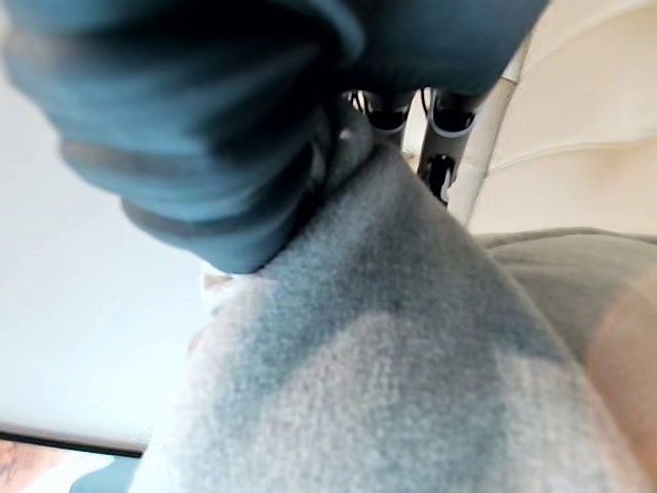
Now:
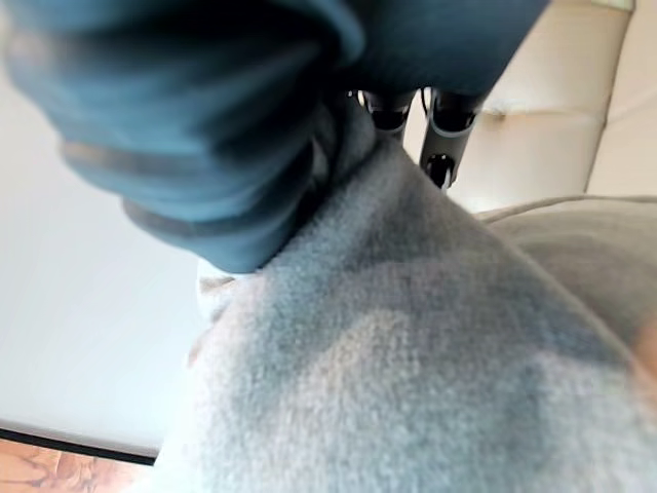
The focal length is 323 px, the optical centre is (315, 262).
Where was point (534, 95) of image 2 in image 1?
hidden
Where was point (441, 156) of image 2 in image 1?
on the gripper
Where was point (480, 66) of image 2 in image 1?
on the gripper
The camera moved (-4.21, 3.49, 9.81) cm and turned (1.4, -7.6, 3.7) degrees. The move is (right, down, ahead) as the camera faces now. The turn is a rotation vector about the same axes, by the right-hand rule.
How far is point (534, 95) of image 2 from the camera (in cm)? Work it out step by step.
In image 1: hidden, so can't triangulate
Depth by eye ≈ 52.8 cm
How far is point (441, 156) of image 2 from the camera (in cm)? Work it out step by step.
In image 1: it moves with the camera, so can't triangulate
Depth by eye ≈ 13.6 cm
